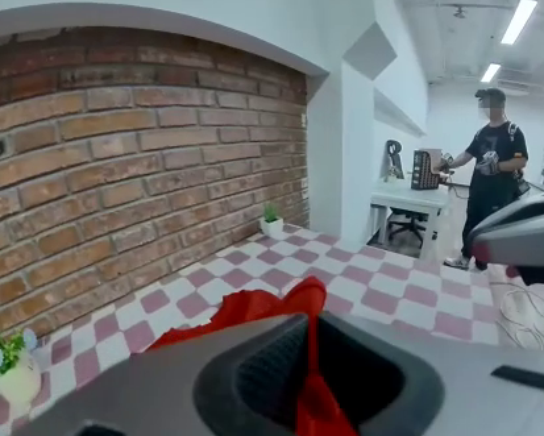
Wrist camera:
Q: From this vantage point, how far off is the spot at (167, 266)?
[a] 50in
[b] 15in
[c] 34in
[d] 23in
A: [d] 23in
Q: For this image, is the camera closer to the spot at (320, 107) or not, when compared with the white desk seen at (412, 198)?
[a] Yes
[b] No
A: [a] Yes
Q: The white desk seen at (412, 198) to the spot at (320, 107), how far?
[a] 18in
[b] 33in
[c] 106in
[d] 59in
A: [b] 33in
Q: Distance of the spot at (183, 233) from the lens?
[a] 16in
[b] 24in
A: [b] 24in
